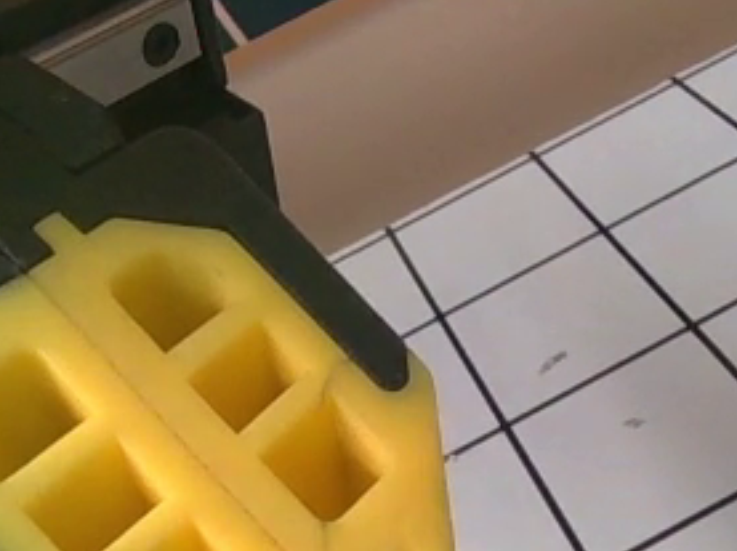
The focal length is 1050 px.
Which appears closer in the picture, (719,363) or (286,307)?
(286,307)

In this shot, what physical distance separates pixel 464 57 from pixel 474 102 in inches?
1.19

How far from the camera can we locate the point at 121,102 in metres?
0.150

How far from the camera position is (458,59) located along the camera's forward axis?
0.695 meters

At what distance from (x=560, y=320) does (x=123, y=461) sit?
0.442m

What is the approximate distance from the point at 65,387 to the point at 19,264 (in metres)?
0.014

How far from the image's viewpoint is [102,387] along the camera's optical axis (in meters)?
0.103

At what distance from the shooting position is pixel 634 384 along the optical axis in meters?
0.472

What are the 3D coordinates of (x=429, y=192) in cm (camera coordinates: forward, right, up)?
(72.4, 4.2, 5.4)

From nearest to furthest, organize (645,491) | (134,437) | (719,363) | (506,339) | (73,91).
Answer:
(134,437), (73,91), (645,491), (719,363), (506,339)

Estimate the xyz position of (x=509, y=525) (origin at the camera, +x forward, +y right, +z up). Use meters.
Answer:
(0.439, 0.060, -0.107)

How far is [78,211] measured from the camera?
11.4 centimetres

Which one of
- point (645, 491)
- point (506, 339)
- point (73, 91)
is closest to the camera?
point (73, 91)

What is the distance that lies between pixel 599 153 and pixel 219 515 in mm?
561

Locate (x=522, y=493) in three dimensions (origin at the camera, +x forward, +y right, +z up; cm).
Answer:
(45.0, 6.7, -9.5)

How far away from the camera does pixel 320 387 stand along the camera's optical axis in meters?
0.108

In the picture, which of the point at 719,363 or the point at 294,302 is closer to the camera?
the point at 294,302

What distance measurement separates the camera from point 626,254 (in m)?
0.549

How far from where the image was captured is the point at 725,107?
613 mm

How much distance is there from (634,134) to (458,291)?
15.2cm

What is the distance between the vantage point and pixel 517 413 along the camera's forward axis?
49.0 centimetres

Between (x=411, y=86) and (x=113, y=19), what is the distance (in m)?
0.559

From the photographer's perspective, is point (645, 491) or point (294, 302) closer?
point (294, 302)
